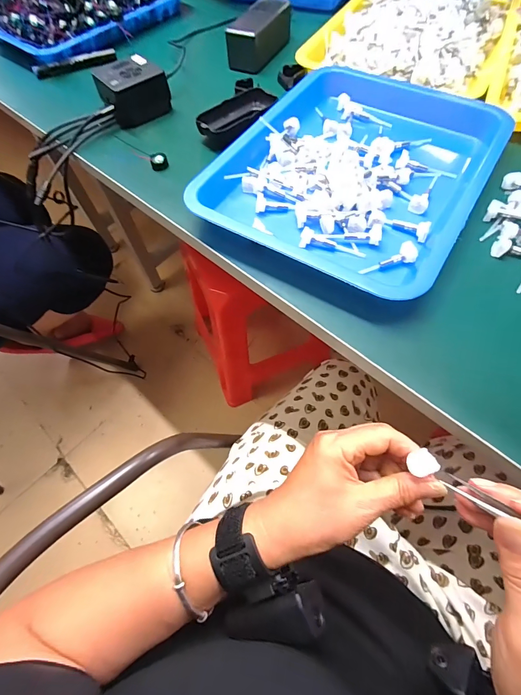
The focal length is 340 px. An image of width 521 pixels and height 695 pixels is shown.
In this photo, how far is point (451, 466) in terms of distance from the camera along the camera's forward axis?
50.6 cm

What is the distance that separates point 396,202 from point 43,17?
2.109 feet

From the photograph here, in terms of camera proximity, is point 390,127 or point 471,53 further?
point 471,53

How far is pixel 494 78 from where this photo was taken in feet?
1.439

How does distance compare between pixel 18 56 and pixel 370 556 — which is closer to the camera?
pixel 370 556

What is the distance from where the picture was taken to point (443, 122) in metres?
0.427

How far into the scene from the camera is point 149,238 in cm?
112.8

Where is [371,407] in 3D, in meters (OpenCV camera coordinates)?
(0.183, 0.099, 0.558)

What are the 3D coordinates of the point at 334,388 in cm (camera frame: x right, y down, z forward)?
(11.9, 6.7, 54.5)

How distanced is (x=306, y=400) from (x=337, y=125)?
14.91 inches

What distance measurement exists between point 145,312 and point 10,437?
608mm

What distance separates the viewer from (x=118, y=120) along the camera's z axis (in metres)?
0.472

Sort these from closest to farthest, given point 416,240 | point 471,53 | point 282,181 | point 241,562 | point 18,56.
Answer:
1. point 241,562
2. point 416,240
3. point 282,181
4. point 471,53
5. point 18,56

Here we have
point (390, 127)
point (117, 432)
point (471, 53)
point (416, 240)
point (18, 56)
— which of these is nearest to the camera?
point (416, 240)

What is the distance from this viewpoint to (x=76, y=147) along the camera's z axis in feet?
1.489

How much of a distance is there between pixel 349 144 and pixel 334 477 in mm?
377

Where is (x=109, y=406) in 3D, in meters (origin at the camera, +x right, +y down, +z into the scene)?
(-0.491, 0.192, 1.103)

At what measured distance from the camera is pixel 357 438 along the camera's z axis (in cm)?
24.0

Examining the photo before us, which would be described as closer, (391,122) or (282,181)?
(282,181)

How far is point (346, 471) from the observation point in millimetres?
236

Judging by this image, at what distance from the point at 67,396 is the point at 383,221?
3.860ft

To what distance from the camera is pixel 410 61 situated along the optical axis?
45.8 cm

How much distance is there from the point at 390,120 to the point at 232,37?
278 millimetres
